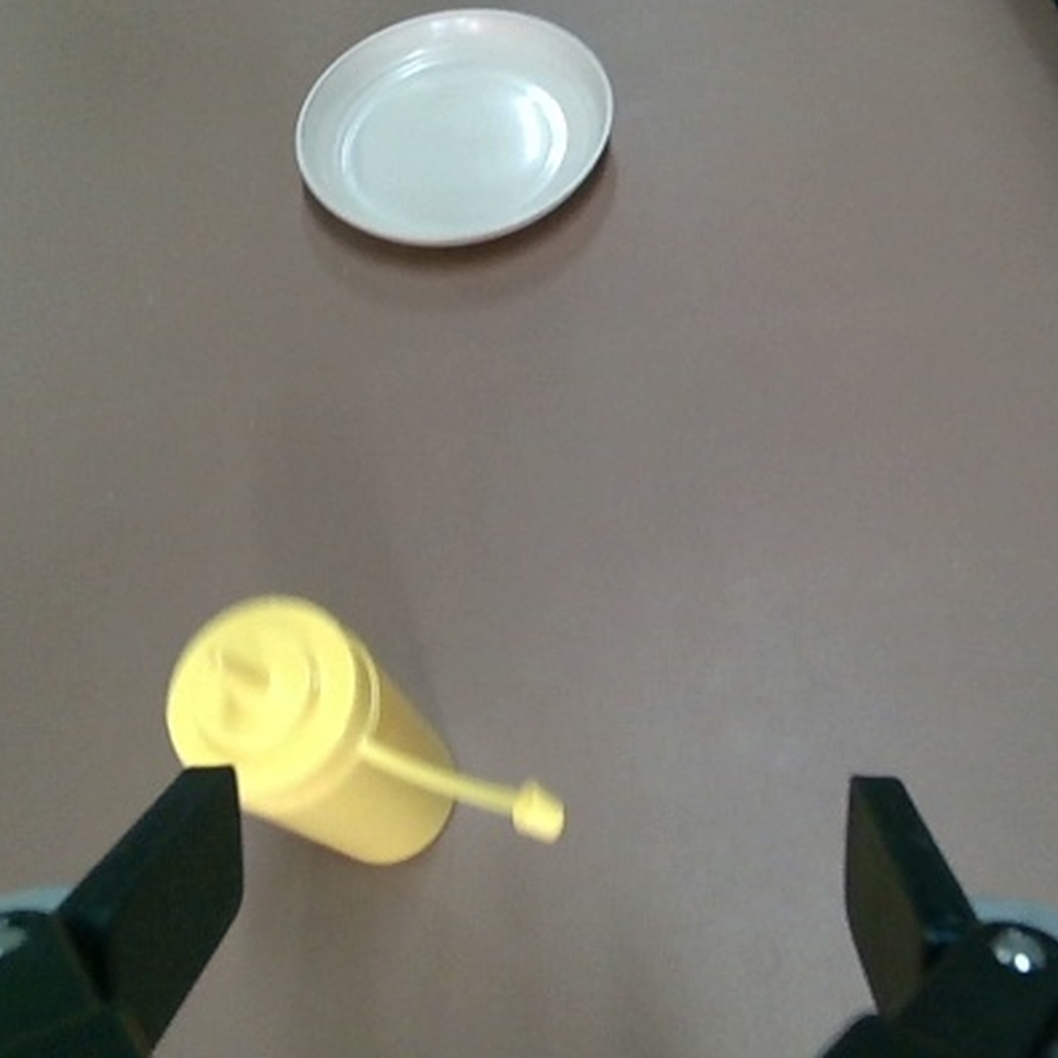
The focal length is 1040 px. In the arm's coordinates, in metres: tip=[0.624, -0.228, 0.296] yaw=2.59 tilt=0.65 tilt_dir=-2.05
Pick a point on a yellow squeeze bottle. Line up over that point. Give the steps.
Yellow squeeze bottle: pixel (279, 695)
Going straight down, the gripper lands at: (638, 938)
Offset right in the image: about -0.104 m
Offset up in the image: about 0.060 m
Image right, in the arm's axes = (cos(yaw), sin(yaw)) = (cos(2.59), sin(2.59)) = (-0.852, 0.524)
Image up, in the arm's axes = (-sin(yaw), cos(yaw)) = (-0.524, -0.852)
Move = offset right * image right + offset up * image up = -0.104 * (-0.852, 0.524) + 0.060 * (-0.524, -0.852) = (0.057, -0.106) m
Target = tip + move = (0.624, -0.228) + (0.057, -0.106) = (0.681, -0.334) m
Length of the move = sqrt(0.057^2 + (-0.106)^2) = 0.120 m
Lined up already (within 0.02 m)? 0.120 >= 0.02, so no
